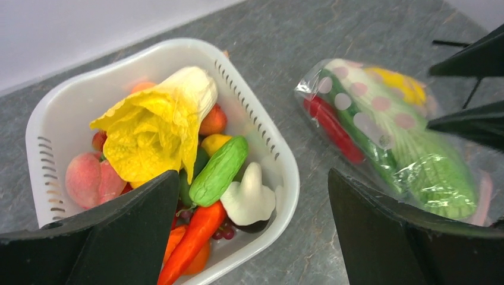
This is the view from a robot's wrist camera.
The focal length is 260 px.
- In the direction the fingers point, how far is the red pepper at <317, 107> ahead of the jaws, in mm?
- about 226 mm
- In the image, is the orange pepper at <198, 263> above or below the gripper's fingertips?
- below
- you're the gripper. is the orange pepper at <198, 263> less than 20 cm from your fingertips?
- no
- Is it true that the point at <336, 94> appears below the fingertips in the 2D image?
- no
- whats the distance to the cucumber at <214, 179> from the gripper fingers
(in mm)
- about 203 mm
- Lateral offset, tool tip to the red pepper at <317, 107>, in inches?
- right: 4.0 in
